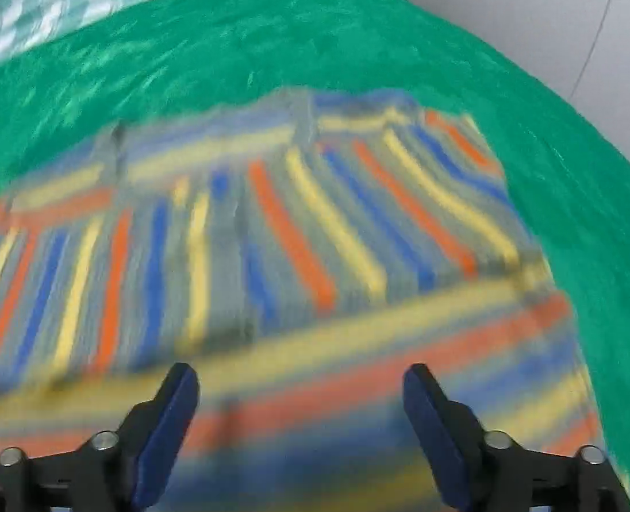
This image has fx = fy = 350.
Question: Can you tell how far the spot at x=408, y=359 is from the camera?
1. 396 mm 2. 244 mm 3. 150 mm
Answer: 3

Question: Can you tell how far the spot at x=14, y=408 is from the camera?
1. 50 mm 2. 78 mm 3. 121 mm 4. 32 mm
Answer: 3

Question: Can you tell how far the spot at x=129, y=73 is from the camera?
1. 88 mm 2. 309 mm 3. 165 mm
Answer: 2

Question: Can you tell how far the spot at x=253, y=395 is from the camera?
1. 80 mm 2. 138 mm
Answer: 2

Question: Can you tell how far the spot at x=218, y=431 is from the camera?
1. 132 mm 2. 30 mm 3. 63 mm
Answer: 1

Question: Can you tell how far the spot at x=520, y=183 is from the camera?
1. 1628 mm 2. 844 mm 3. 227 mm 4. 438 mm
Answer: 3

